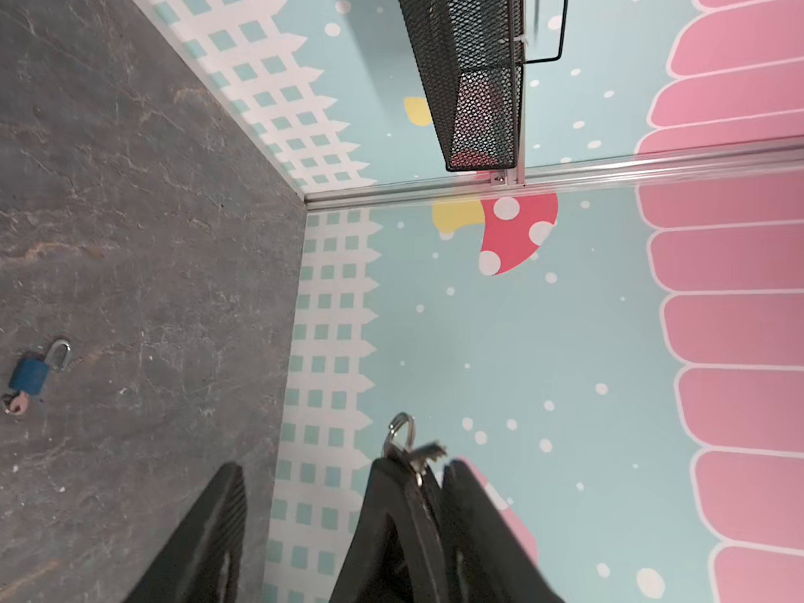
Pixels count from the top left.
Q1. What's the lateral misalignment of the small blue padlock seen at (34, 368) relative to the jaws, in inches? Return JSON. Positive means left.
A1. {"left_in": 10.2}

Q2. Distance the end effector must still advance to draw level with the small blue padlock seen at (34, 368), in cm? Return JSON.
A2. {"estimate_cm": 22.7}

